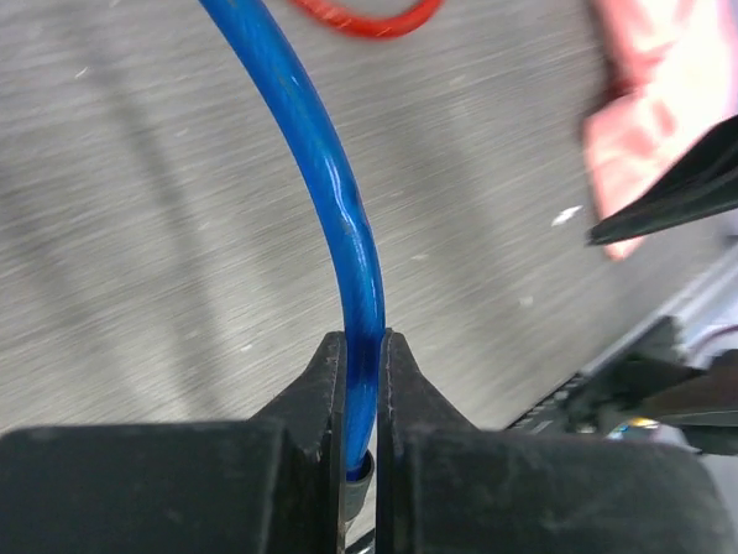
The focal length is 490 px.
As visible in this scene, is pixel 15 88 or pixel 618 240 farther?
pixel 15 88

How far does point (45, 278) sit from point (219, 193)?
3.97 inches

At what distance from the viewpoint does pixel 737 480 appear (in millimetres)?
684

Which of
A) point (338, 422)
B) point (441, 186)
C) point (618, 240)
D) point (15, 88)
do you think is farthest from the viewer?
point (441, 186)

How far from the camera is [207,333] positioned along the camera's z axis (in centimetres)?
28.8

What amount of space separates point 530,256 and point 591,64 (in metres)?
0.191

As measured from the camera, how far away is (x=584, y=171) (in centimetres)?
45.7

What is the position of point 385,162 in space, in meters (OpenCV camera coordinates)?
(0.011, -0.080, 0.343)

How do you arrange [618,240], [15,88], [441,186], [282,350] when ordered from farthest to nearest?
[441,186] > [282,350] > [15,88] > [618,240]

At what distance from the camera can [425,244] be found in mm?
368

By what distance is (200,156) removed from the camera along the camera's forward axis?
0.279 metres

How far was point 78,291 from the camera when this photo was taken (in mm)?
252

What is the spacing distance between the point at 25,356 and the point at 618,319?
51.1 centimetres

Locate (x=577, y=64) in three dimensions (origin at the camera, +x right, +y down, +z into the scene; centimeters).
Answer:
(19.0, -19.2, 44.1)

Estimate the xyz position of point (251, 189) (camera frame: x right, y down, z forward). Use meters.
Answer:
(-0.071, -0.053, 0.295)

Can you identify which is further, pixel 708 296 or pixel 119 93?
pixel 708 296

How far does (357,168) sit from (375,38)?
0.291ft

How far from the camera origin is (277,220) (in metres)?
0.305

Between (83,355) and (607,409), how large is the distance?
0.468 m

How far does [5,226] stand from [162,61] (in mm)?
118

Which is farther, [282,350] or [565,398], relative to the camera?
[565,398]

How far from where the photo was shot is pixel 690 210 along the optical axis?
16.9cm

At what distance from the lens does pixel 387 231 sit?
349 millimetres
